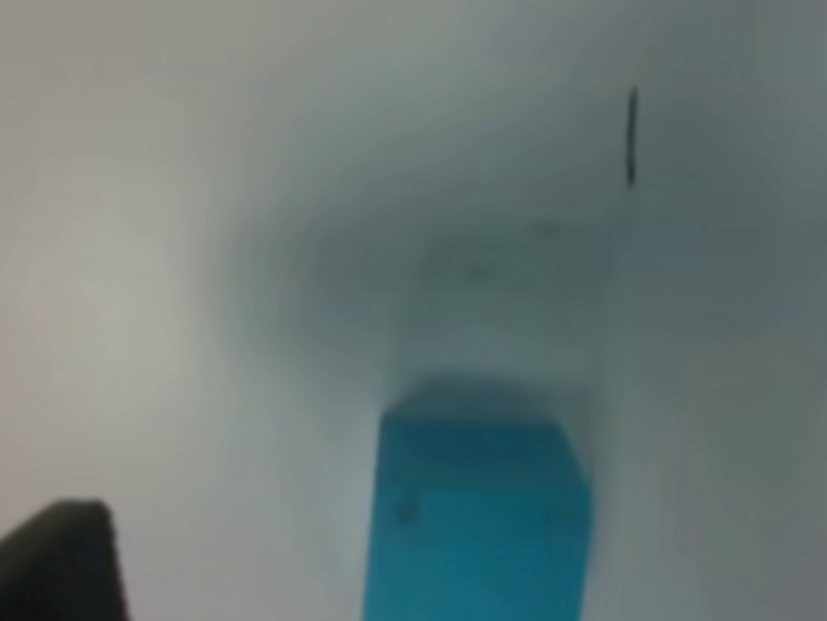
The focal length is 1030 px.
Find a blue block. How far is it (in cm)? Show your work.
Pixel: (479, 544)
Opposite edges: (371, 548), (586, 563)
Size in pixels = √((586 − 371)² + (563 − 548)²) = 216 px
True size ≈ 3.8 cm
Distance from the camera = focal length × true size / size in pixels = 1030 × 3.8 / 216 = 18.1 cm
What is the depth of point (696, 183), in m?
0.214
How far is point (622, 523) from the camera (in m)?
0.221
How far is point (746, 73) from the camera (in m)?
0.212
